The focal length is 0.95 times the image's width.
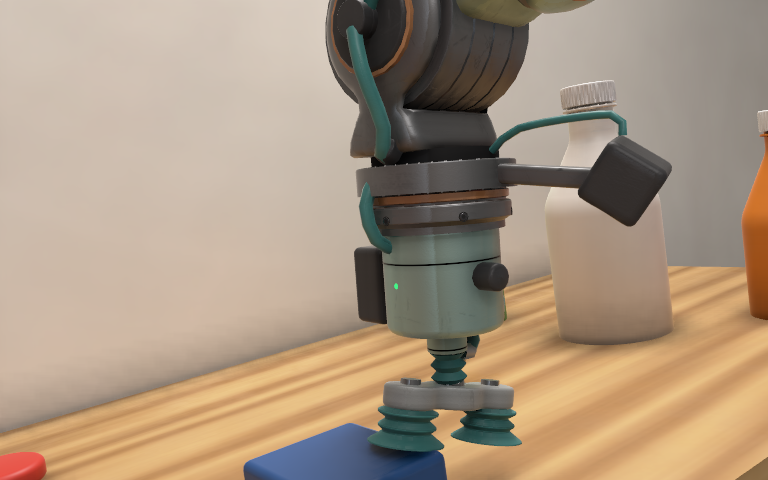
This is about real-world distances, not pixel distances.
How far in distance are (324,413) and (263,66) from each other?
35.2cm

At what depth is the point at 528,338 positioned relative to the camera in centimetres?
61.7

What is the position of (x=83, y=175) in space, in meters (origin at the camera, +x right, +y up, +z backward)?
(-0.243, 0.052, -0.595)

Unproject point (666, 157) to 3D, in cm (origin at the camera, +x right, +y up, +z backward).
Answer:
(41.7, 12.2, -108.6)

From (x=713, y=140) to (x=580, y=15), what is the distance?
35.3 centimetres

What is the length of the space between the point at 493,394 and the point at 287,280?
0.40m

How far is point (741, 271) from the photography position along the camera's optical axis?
2.538 ft

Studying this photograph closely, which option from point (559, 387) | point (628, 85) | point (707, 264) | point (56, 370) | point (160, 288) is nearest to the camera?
point (559, 387)

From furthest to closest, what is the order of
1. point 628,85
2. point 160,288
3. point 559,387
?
point 628,85, point 160,288, point 559,387

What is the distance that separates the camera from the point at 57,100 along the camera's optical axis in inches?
22.98

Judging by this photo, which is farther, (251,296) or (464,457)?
(251,296)

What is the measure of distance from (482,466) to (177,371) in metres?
0.35

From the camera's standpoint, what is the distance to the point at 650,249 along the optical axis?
1.826 ft

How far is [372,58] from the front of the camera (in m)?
0.29

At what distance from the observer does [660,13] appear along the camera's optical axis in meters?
1.08

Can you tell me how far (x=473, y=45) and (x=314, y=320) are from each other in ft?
1.55

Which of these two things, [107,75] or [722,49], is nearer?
[107,75]

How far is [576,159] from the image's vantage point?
1.879 feet

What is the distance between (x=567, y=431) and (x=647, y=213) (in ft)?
0.73

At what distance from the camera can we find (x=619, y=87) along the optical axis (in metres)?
1.02

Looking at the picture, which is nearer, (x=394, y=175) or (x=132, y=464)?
(x=394, y=175)

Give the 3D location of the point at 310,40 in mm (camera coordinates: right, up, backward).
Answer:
(-72, 197, -724)

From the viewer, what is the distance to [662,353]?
0.52m
